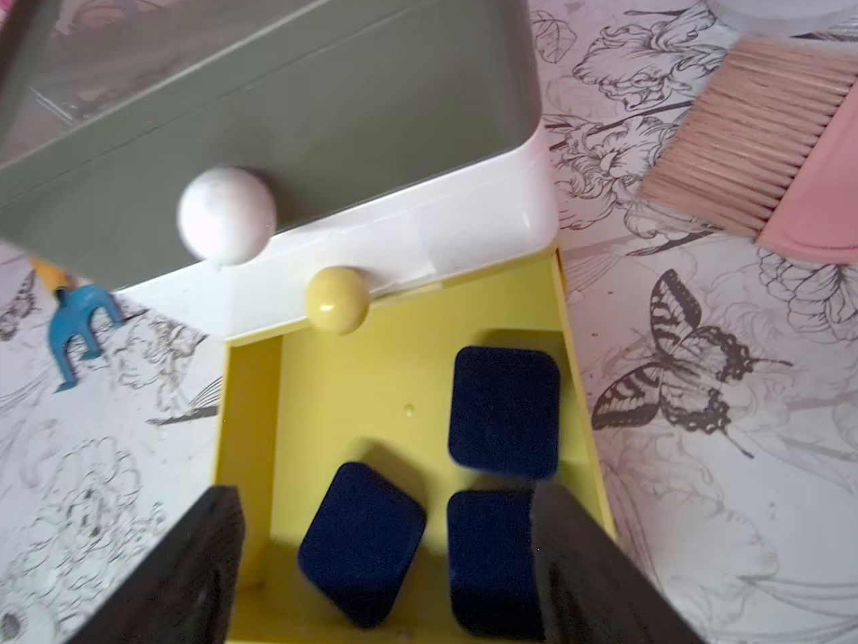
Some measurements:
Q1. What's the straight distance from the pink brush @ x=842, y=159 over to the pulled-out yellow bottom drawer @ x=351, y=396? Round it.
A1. About 12 inches.

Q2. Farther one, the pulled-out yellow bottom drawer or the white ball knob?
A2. The pulled-out yellow bottom drawer.

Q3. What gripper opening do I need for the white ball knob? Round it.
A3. About 1 inch.

